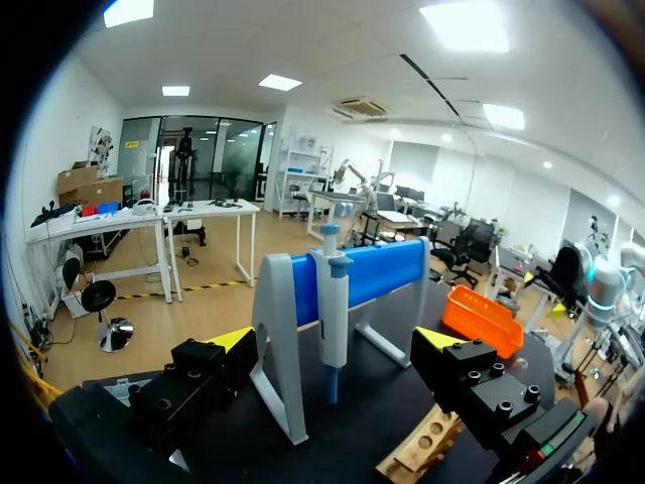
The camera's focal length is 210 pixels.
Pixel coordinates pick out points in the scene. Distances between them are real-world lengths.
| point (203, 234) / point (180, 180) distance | 0.8 meters |
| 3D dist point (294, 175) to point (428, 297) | 4.4 meters |
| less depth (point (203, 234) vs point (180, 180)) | point (180, 180) |
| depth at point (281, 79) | 2.5 meters |
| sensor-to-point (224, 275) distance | 2.0 meters |
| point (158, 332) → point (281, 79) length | 3.6 meters |
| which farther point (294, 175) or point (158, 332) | point (294, 175) |
